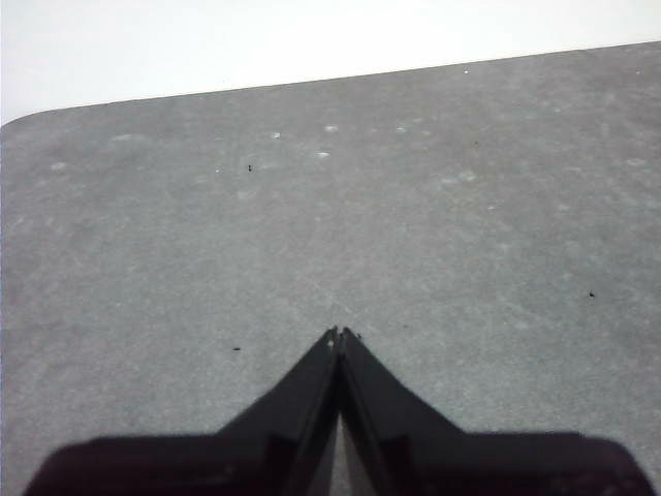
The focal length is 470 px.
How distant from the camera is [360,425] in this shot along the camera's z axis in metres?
0.09

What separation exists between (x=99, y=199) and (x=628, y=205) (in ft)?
1.50

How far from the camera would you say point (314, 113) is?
59.0 cm

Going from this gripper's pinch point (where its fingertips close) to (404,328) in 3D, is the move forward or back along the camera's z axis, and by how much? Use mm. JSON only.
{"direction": "forward", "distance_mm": 146}

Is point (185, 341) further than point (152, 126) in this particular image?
No

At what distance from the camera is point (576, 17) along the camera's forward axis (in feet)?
2.31

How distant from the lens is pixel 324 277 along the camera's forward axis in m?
0.32

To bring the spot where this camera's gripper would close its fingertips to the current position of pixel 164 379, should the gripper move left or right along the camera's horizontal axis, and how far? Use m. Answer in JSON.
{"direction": "left", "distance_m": 0.096}

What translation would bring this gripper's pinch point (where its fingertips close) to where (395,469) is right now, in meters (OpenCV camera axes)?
(0.008, 0.004, -0.067)

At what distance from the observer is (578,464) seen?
2.09 inches

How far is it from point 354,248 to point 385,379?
25.2 cm

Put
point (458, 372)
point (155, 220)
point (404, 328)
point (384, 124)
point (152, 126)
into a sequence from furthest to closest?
point (152, 126) → point (384, 124) → point (155, 220) → point (404, 328) → point (458, 372)

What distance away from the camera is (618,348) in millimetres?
255

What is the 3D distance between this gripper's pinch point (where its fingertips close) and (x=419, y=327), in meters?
0.15

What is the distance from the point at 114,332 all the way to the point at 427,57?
0.61m

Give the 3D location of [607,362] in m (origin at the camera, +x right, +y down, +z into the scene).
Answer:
(0.142, 0.060, 0.249)

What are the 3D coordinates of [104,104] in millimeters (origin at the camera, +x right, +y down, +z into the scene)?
(-338, -208, 682)

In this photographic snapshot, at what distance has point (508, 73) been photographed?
65.7 centimetres

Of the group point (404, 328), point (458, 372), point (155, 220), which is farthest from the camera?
point (155, 220)

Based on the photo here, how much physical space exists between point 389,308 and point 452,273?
0.06 metres

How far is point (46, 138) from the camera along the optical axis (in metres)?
0.58

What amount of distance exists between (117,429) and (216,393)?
0.165 feet

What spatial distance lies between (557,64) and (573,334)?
546 millimetres

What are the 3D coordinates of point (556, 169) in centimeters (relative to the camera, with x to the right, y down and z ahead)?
(19.6, -7.1, 42.3)

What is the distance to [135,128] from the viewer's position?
0.59 metres

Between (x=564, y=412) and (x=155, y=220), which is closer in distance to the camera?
(x=564, y=412)

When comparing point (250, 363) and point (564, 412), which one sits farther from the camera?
point (250, 363)
